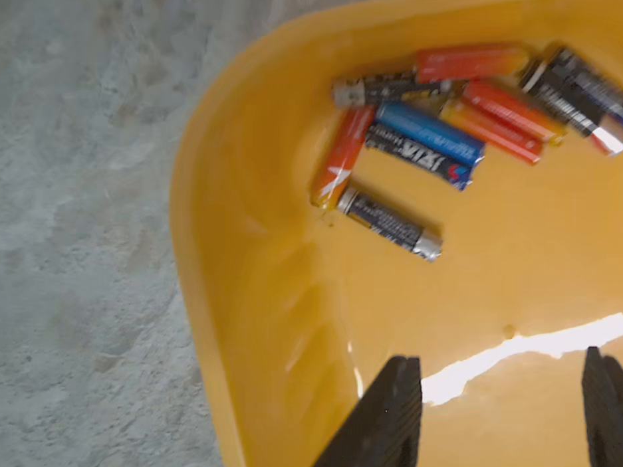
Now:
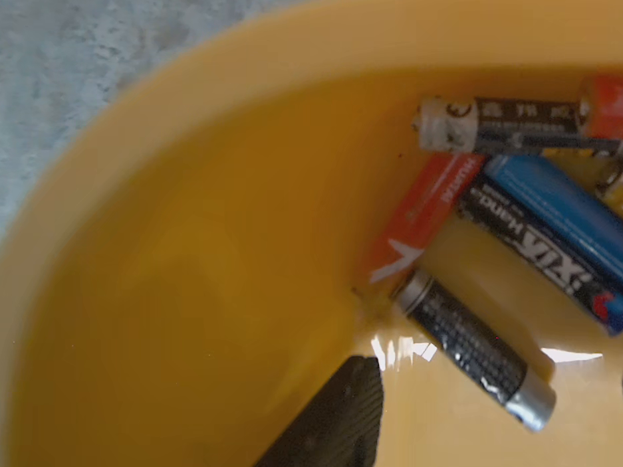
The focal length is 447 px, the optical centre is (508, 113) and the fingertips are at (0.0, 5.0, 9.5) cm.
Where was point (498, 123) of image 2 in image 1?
[375, 84]
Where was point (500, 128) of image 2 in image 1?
[376, 86]
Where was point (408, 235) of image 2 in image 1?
[339, 162]
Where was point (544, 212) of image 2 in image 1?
[412, 129]
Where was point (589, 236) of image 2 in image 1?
[439, 135]
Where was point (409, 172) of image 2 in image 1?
[333, 125]
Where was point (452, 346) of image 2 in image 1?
[376, 224]
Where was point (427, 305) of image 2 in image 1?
[358, 203]
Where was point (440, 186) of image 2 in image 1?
[352, 129]
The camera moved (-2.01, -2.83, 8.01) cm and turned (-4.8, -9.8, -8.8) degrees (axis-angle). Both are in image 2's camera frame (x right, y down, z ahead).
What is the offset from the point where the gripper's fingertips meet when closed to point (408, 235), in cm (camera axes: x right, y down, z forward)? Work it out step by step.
Same point in image 1: (339, 162)
Lens distortion: small
Without the rotation = (339, 162) rotated by (4.8, 9.8, 8.8) degrees = (420, 104)
Shift in y = 104 - 235 = -131 px
Pixels from centre = 104 - 113 = -9 px
Depth = (focal length · move down - pixels from centre · move ahead) / shift = (447 · (-2.83) - (-9) · 8.01) / (-131) = (-1265.01 - (-72.09)) / (-131) = -1192.92 / (-131) = 9.1 cm
Right of the camera ≈ -2.0 cm
Down from the camera ≈ 2.3 cm
From the fingertips = (right, down, depth) - fingertips = (-2.0, 2.3, 9.1) - (0.0, 5.0, 9.5) = (-2.0, -2.7, -0.4) cm
If I closed now, would that point be between the fingertips? no
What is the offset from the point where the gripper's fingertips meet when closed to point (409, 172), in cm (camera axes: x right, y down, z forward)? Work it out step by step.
Same point in image 1: (333, 125)
Lens distortion: small
Without the rotation = (333, 125) rotated by (4.8, 9.8, 8.8) degrees = (419, 68)
Shift in y = 68 - 172 = -104 px
Pixels from centre = 68 - 113 = -45 px
Depth = (focal length · move down - pixels from centre · move ahead) / shift = (447 · (-2.83) - (-45) · 8.01) / (-104) = (-1265.01 - (-360.45)) / (-104) = -904.56 / (-104) = 8.7 cm
Right of the camera = (x - centre x) · depth / focal length = (409 - 508) · 8.7 / 447 = -1.9 cm
Down from the camera = (y - centre y) · depth / focal length = (172 - 113) · 8.7 / 447 = 1.1 cm
From the fingertips = (right, down, depth) - fingertips = (-1.9, 1.1, 8.7) - (0.0, 5.0, 9.5) = (-1.9, -3.9, -0.8) cm
If I closed now, would that point be between the fingertips? no
